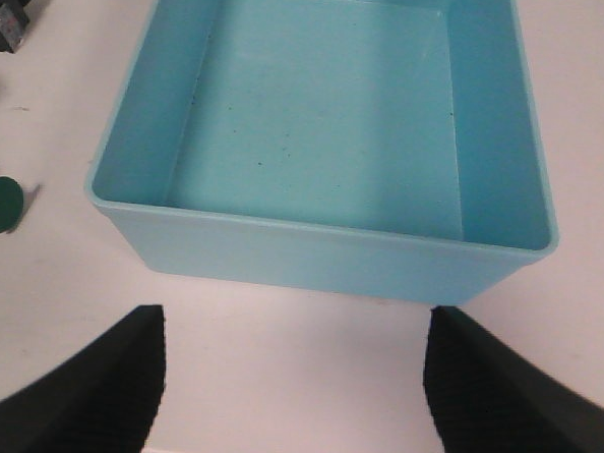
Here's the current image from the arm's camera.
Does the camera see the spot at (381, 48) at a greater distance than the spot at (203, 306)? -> yes
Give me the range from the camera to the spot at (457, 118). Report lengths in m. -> approx. 0.40 metres
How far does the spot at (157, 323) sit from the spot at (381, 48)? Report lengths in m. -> approx. 0.39 metres
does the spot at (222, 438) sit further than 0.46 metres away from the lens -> no
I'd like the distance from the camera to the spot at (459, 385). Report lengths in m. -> approx. 0.10 metres
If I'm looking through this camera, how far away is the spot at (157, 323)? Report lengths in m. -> approx. 0.11 metres
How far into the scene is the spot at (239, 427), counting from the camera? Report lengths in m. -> approx. 0.29 metres
